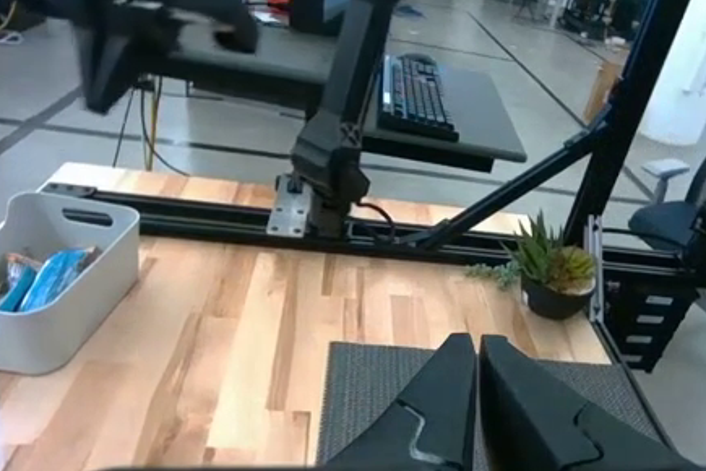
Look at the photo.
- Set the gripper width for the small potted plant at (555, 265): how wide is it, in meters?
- Approximately 0.117 m
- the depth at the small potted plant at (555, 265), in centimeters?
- Approximately 67.8 cm
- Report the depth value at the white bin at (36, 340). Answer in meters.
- Approximately 0.459 m
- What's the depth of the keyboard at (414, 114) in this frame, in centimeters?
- Approximately 102.7 cm
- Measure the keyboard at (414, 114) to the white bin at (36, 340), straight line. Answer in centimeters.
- Approximately 74.5 cm
